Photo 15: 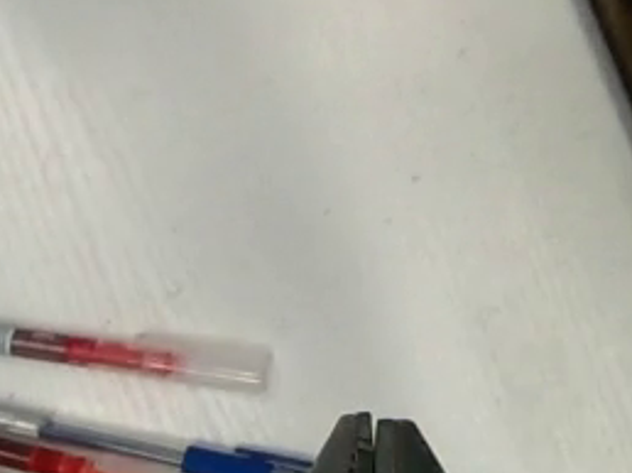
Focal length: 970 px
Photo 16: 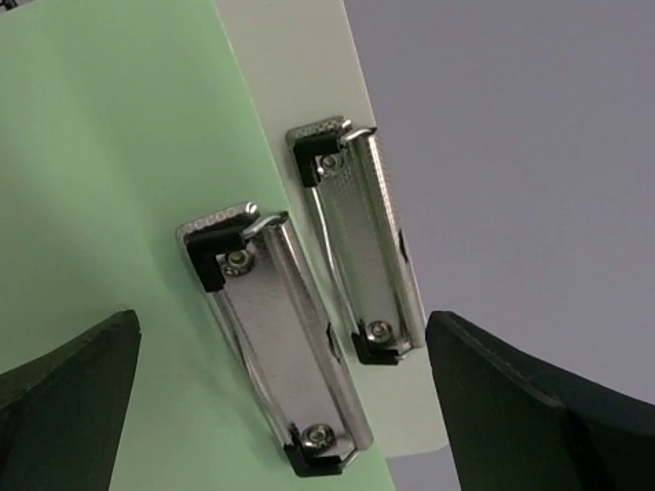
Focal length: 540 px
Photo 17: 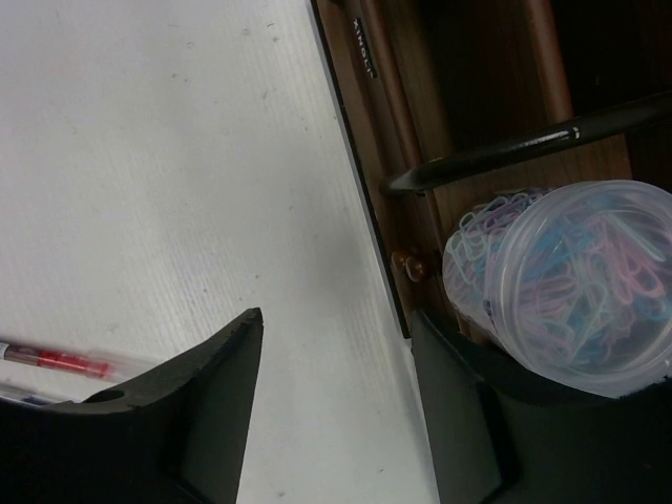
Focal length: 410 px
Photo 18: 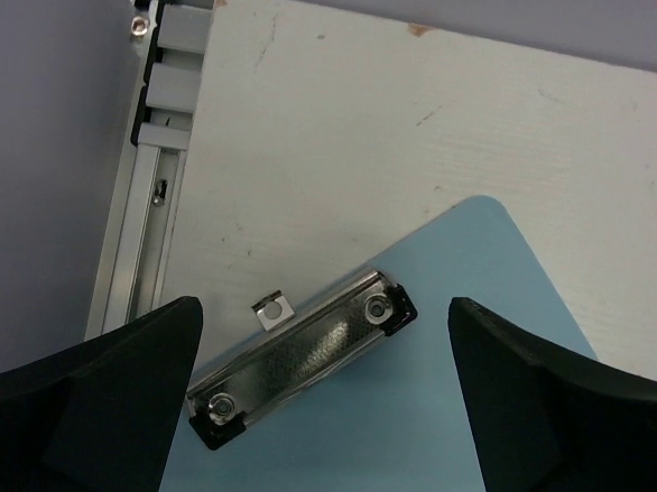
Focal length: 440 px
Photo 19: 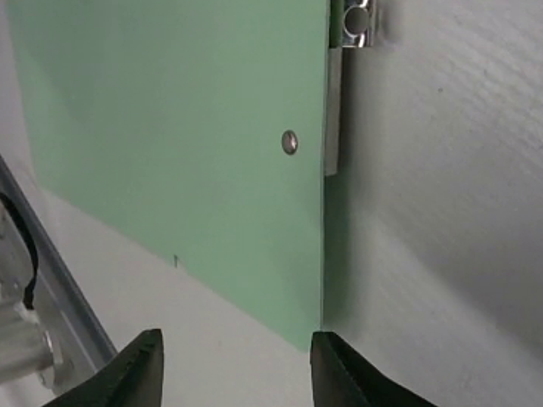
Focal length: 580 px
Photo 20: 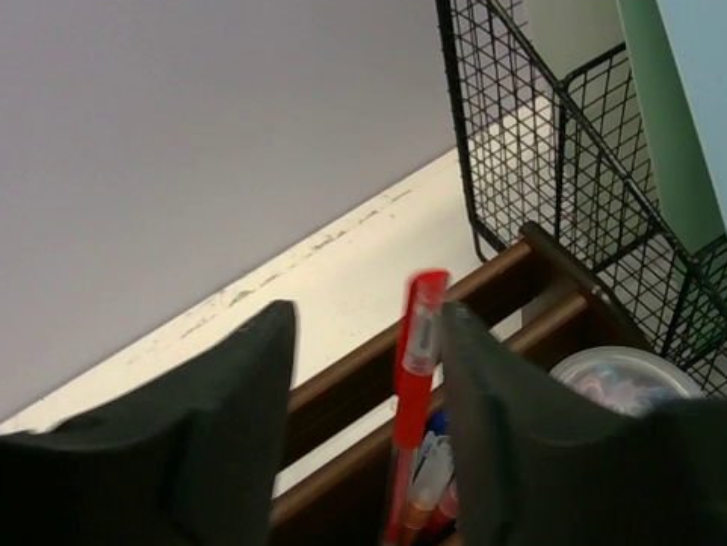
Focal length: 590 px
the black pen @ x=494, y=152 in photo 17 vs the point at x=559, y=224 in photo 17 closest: the point at x=559, y=224 in photo 17
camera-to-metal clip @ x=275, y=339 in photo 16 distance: 5.9 inches
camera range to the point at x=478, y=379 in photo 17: 3.2 inches
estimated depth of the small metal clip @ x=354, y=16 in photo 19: 6.4 inches
